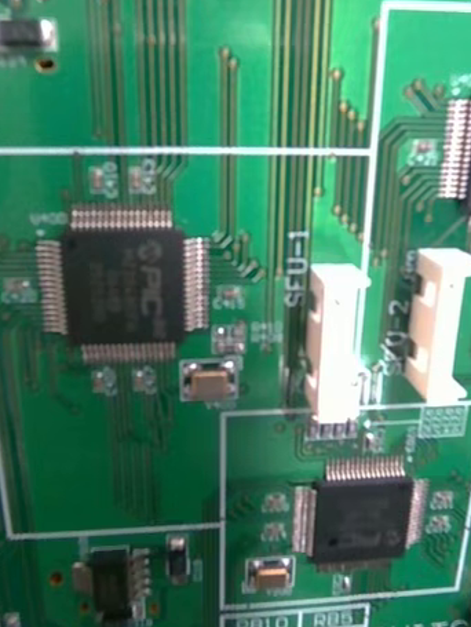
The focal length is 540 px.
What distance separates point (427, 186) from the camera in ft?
0.150

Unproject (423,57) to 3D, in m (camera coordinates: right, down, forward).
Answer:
(0.015, -0.021, 0.042)

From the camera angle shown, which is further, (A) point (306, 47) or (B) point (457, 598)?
(B) point (457, 598)

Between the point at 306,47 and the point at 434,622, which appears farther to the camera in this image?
the point at 434,622

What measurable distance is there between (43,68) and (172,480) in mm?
38

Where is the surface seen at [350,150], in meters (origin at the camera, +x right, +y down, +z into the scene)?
(0.010, -0.013, 0.044)

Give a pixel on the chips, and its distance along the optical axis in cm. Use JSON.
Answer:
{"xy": [121, 290], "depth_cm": 4.6}

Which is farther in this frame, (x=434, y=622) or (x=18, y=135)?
(x=434, y=622)

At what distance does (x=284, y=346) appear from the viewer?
0.163 feet

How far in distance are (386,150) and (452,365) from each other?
2.0 cm

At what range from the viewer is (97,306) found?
46 mm

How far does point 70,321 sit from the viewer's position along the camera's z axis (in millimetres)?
46

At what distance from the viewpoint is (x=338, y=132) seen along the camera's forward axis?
0.044 metres

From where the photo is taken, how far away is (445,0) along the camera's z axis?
41 mm

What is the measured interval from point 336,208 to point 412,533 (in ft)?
0.120

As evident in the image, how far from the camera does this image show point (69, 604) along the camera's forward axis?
57mm

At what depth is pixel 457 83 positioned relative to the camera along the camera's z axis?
4.3cm
